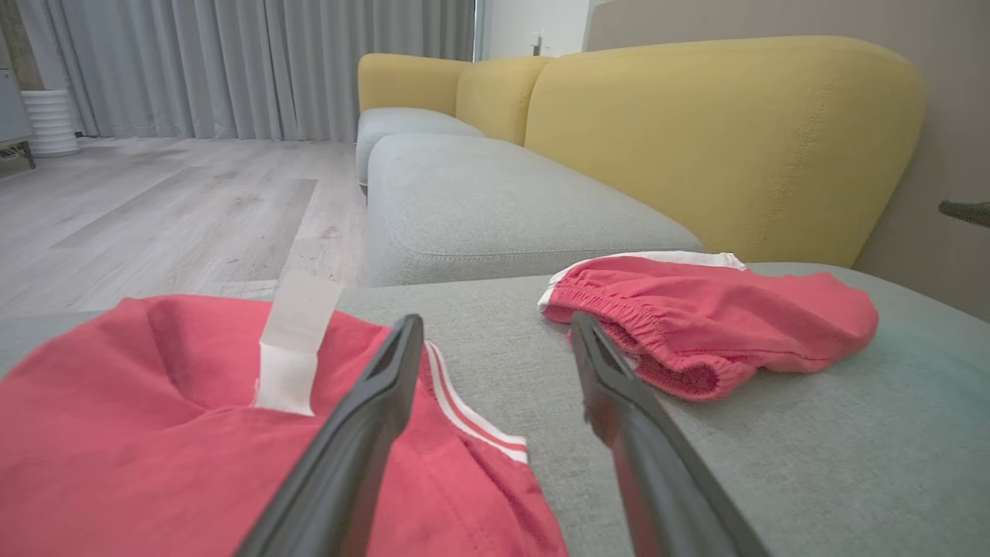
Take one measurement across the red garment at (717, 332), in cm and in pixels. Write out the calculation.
Actual size ≈ 22.3 cm
Edges: (547, 317), (866, 346)
Size in the image = √((866 − 547)² + (346 − 317)²) = 320 px
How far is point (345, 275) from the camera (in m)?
1.098
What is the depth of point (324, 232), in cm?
137.1
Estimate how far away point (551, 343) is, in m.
0.257
